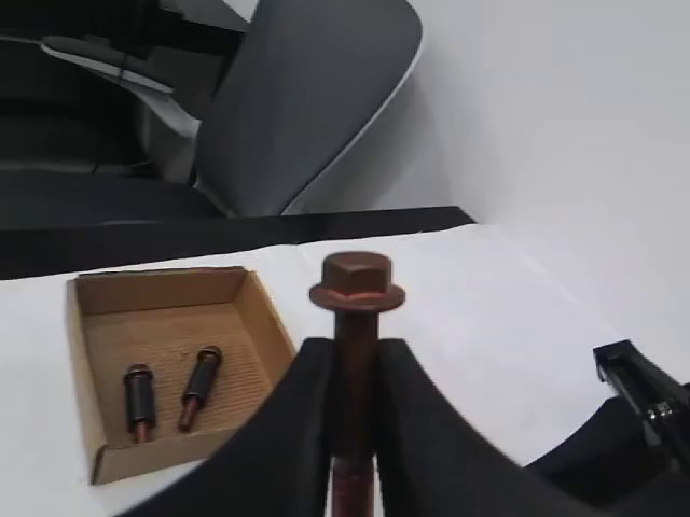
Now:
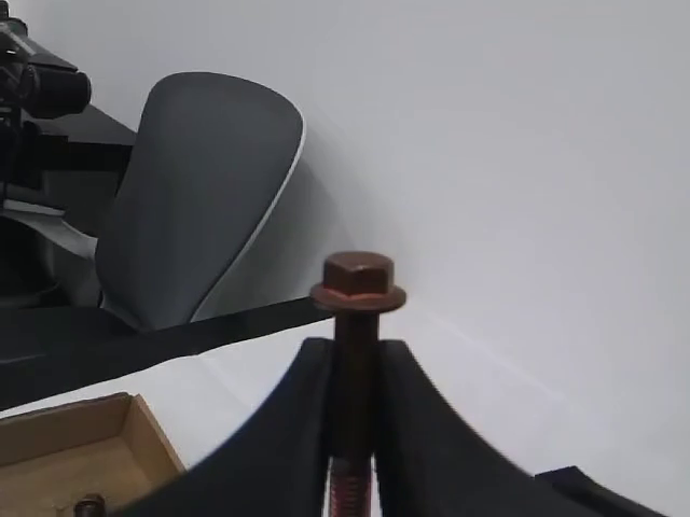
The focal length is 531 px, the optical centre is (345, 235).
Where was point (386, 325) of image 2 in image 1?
[469, 251]
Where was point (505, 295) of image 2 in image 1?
[597, 243]
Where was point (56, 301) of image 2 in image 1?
[149, 173]
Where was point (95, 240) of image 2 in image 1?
[198, 122]
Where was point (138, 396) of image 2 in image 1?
[252, 272]
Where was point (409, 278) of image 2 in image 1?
[495, 208]
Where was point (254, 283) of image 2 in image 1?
[339, 189]
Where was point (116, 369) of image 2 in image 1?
[227, 246]
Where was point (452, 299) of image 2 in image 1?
[539, 238]
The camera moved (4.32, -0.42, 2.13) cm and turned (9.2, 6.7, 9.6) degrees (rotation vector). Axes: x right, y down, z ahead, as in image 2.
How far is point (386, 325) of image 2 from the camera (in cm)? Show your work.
Same point in image 1: (469, 251)
Lens distortion: small
Corrected for the turn = (469, 251) rotated by (-9.2, -6.7, -9.6) degrees = (415, 320)
Disparity in x = 415 − 386 = 29 px
Pixels from centre = 415 − 345 = 70 px
Depth = (focal length × move right − pixels from centre × move ahead) / disparity = (531 × 4.32 − 70 × 2.13) / 29 = (2293.92 − 149.1) / 29 = 2144.82 / 29 = 74.0 cm
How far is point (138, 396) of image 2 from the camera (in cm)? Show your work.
Same point in image 1: (252, 272)
Lens distortion: small
Corrected for the turn = (252, 272) rotated by (-9.2, -6.7, -9.6) degrees = (198, 383)
Disparity in x = 198 − 138 = 60 px
Pixels from centre = 198 − 345 = -147 px
Depth = (focal length × move right − pixels from centre × move ahead) / disparity = (531 × 4.32 − (-147) × 2.13) / 60 = (2293.92 − (-313.11)) / 60 = 2607.03 / 60 = 43.5 cm
